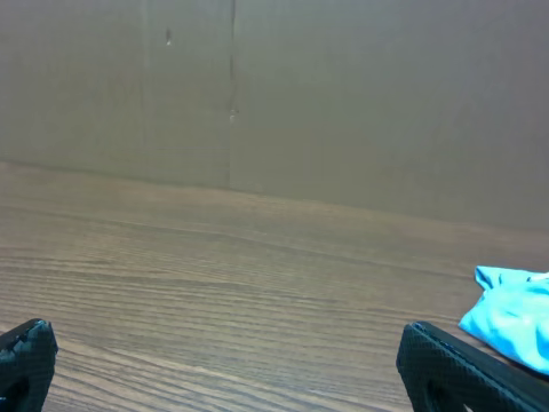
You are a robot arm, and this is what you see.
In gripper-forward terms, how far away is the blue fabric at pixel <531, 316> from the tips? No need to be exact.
19 centimeters.
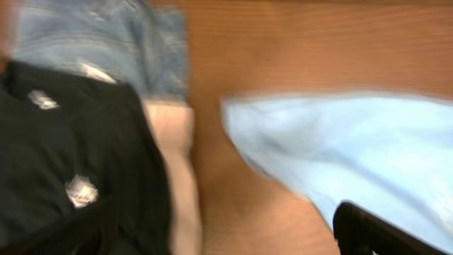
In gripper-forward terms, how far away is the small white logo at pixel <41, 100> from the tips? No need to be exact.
17 centimeters.
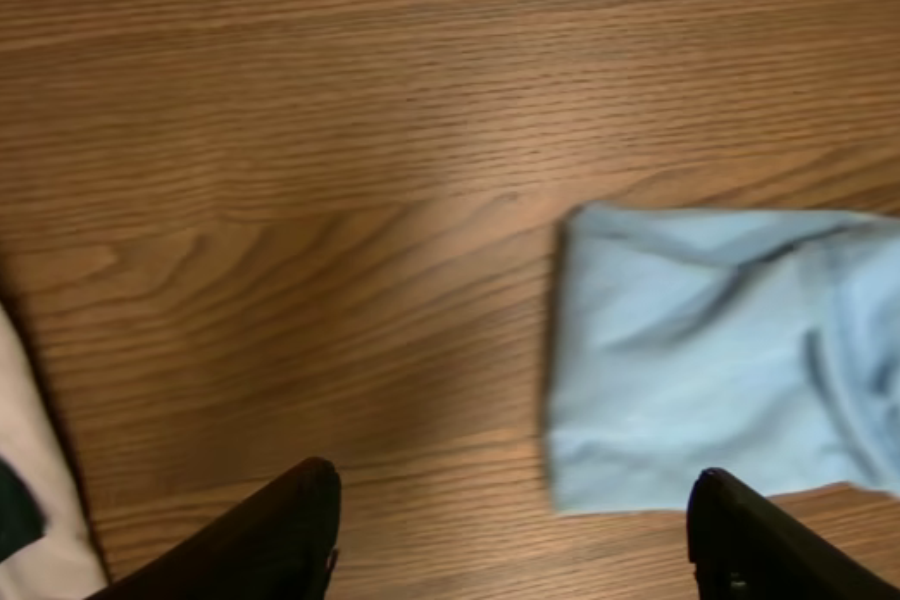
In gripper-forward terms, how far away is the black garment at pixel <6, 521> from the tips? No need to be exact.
10 centimeters.
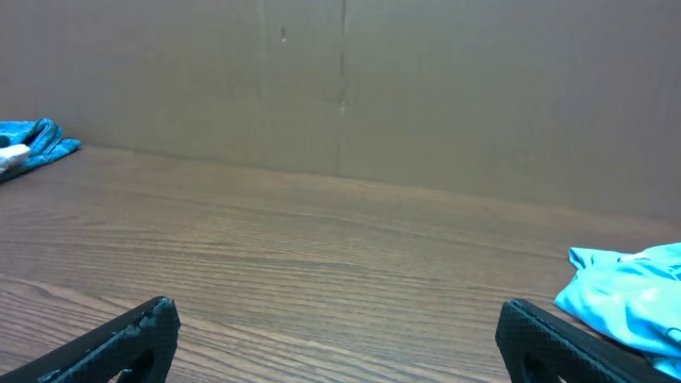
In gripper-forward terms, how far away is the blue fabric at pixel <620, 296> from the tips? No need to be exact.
19 centimeters.
